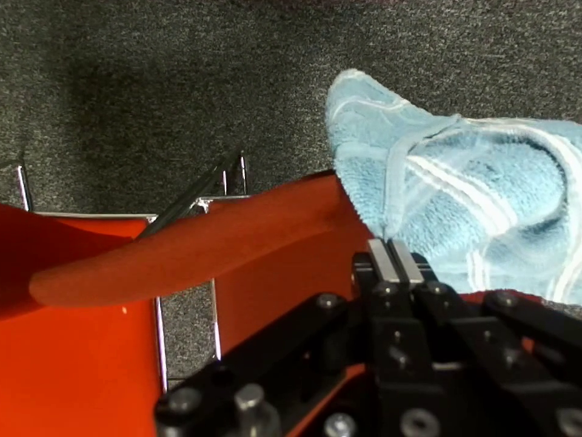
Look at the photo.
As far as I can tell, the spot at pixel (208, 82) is 91.0 centimeters from the camera.
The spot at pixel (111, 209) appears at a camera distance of 99.8 centimeters.
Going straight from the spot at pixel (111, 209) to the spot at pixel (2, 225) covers 57.3 centimeters.
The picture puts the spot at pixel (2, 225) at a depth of 44.0 centimeters.
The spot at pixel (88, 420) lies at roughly 59.9 centimeters from the camera.
